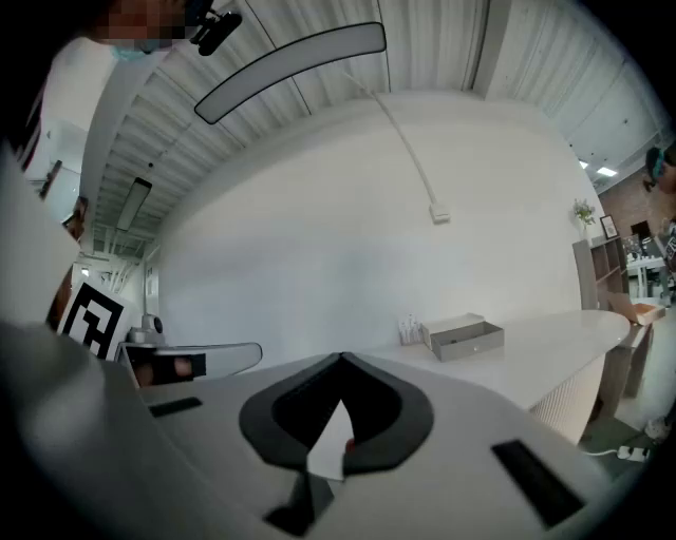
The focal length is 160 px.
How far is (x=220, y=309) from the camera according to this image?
1.000 meters

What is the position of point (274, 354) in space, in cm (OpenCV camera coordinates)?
(-38.9, 48.8, 84.2)

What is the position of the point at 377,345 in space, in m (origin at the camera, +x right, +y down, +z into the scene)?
(0.177, 0.346, 0.706)

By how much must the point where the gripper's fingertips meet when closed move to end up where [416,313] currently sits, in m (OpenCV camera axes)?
(0.358, 0.138, 0.574)

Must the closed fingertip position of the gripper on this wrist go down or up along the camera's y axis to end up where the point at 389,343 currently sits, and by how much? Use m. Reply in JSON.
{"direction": "down", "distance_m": 0.280}

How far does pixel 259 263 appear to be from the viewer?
94.3 cm

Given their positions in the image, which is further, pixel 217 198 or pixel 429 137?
pixel 217 198

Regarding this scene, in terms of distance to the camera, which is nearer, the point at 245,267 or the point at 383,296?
the point at 383,296

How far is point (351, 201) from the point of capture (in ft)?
2.725

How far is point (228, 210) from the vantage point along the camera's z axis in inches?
43.57

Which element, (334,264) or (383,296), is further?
(334,264)

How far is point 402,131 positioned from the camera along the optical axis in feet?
2.634

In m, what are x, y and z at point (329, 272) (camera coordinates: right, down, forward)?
(-0.057, 0.002, 0.814)

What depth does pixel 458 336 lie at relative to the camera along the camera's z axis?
50.6 cm

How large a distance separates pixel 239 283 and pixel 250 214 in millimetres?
492

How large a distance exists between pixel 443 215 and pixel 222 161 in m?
2.054

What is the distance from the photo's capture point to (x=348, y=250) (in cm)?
80.2

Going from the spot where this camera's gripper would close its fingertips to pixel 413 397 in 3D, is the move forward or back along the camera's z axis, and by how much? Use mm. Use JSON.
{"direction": "back", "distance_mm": 54}

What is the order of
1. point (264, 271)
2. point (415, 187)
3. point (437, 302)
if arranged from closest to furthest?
1. point (437, 302)
2. point (415, 187)
3. point (264, 271)

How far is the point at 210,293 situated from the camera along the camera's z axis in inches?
41.28

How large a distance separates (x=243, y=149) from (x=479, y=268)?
82.56 inches

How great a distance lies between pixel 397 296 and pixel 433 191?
58.7 centimetres

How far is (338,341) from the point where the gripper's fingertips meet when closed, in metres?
0.712

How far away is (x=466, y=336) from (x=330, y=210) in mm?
886

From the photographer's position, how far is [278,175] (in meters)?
1.006

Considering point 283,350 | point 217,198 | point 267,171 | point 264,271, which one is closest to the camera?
point 283,350

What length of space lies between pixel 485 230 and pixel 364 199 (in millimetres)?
652
